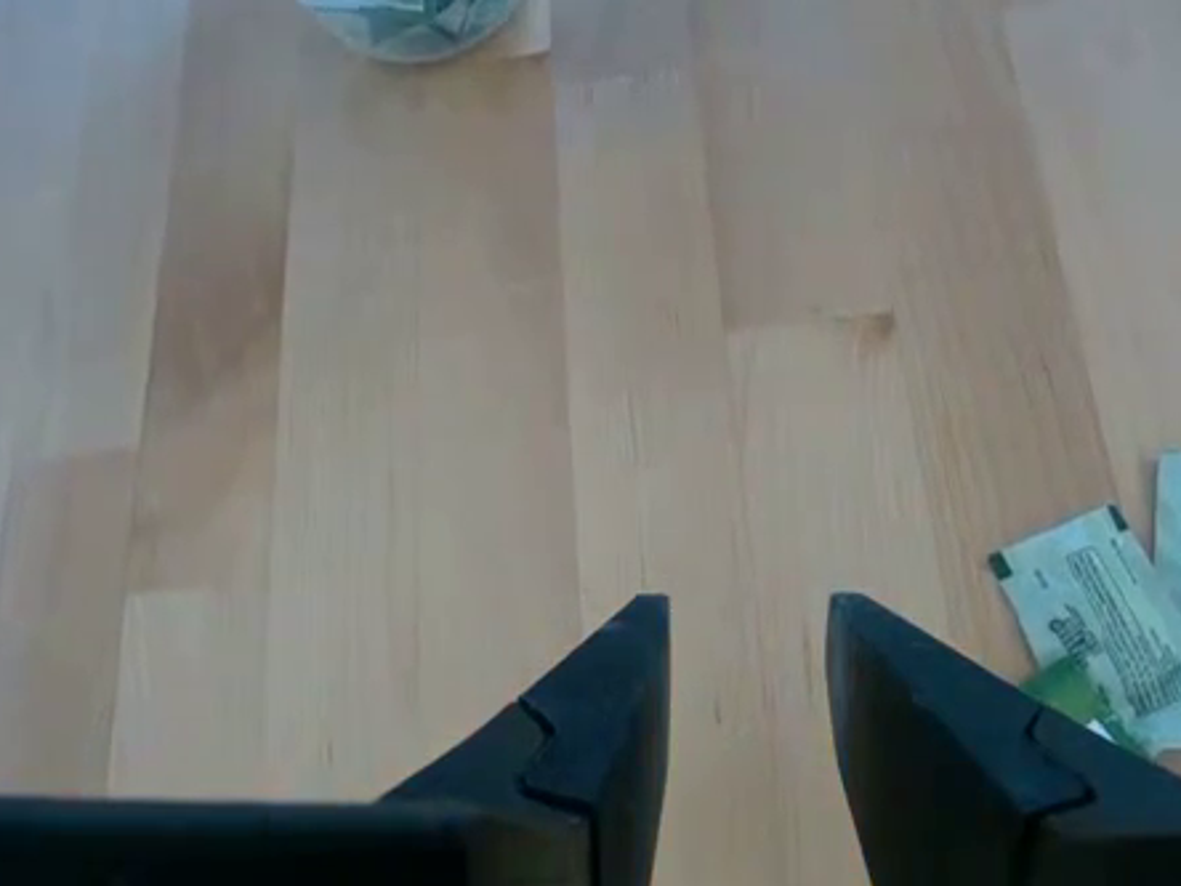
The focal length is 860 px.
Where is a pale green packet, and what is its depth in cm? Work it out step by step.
Position in the image: (1094, 610)
Opposite edges: (1049, 530), (1168, 747)
Apparent size = sqrt((1168 - 1049)^2 + (747 - 530)^2) = 247 px
Real size ≈ 5.5 cm
Distance from the camera = focal length * real size / apparent size = 860 * 5.5 / 247 = 19.1 cm
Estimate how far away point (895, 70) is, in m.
0.26
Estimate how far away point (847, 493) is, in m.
0.23
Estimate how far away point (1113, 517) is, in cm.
21.2
